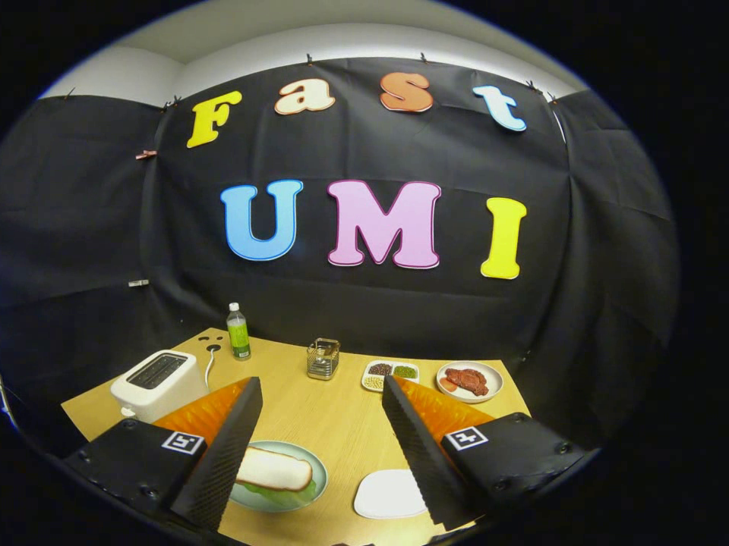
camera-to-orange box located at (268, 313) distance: No orange box in view.
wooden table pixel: (318, 417)
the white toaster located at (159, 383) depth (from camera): 0.288 m.
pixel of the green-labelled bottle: (238, 331)
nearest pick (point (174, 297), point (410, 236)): Point (410, 236).
